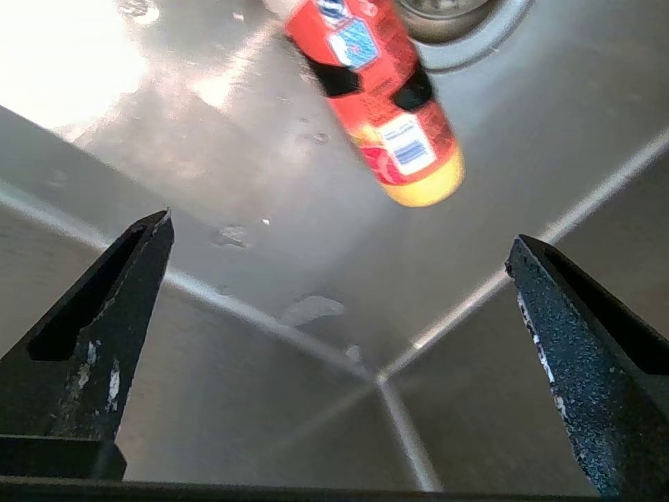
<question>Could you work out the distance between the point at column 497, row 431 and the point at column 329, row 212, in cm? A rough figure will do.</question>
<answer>Estimated: 22 cm.</answer>
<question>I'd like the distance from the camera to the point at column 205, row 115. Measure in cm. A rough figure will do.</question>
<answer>Its depth is about 28 cm.</answer>
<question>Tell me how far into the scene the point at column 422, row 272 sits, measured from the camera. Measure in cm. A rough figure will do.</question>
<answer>Roughly 41 cm.</answer>
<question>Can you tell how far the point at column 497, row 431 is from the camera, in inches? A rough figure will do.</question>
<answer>It's 15 in away.</answer>
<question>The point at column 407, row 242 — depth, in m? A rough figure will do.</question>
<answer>Roughly 0.39 m.</answer>
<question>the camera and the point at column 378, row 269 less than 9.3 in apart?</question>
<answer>Nope</answer>
